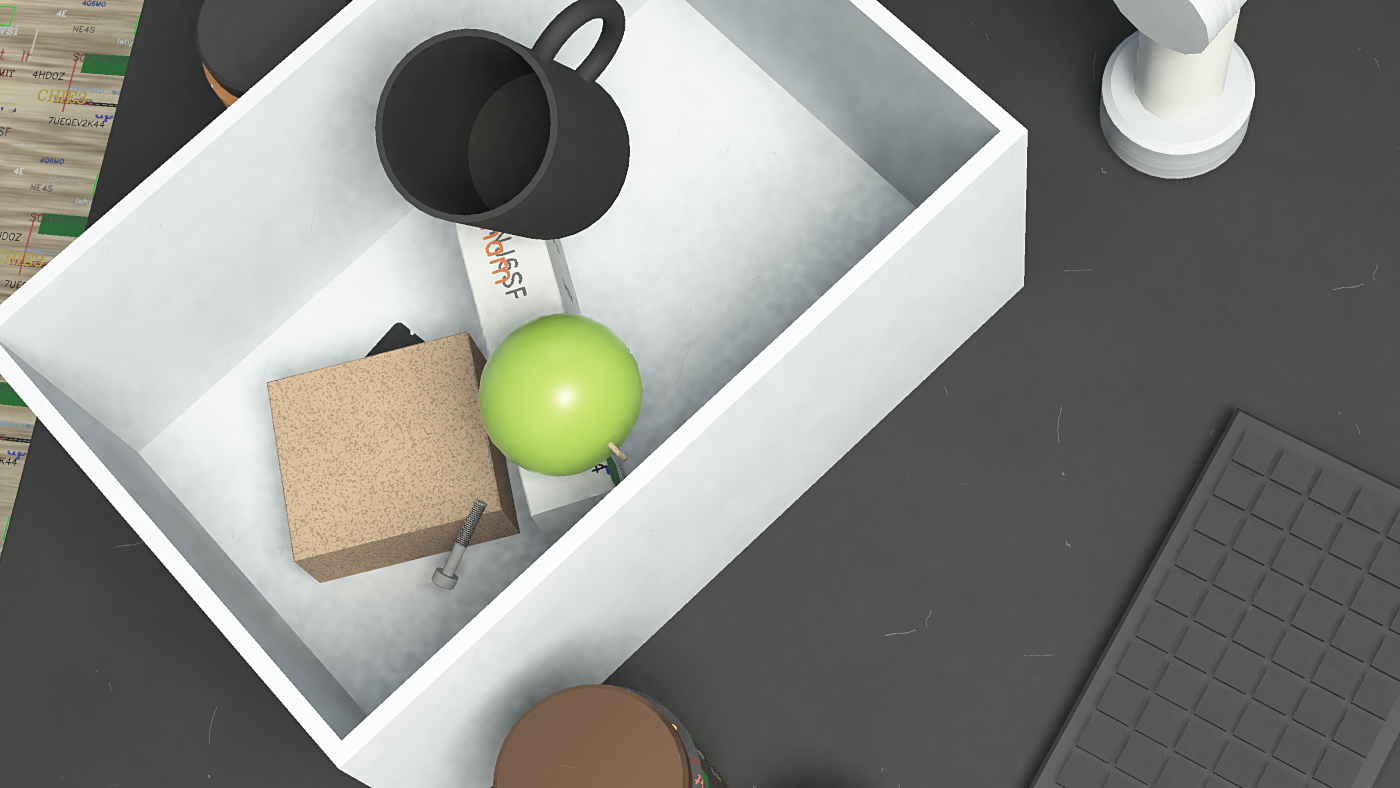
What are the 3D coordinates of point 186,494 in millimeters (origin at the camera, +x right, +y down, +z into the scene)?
(-256, 50, 1060)

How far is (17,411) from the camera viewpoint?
6.107 ft

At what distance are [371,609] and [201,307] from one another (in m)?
0.166

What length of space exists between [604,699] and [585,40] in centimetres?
39.5

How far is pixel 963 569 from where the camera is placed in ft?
3.271

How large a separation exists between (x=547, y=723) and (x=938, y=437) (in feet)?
0.880

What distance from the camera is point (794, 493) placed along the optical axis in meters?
1.009

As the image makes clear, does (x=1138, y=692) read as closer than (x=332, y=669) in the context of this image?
Yes

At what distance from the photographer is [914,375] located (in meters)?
1.014

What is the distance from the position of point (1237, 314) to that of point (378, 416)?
41.4 cm

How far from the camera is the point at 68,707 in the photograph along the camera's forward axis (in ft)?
3.391

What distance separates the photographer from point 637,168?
1086 millimetres

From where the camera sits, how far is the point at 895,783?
968 mm

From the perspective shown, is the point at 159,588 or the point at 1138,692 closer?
the point at 1138,692

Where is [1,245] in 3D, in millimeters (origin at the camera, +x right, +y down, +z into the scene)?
(-630, -134, 1919)

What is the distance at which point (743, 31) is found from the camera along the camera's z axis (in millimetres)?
1072

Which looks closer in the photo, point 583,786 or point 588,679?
point 583,786
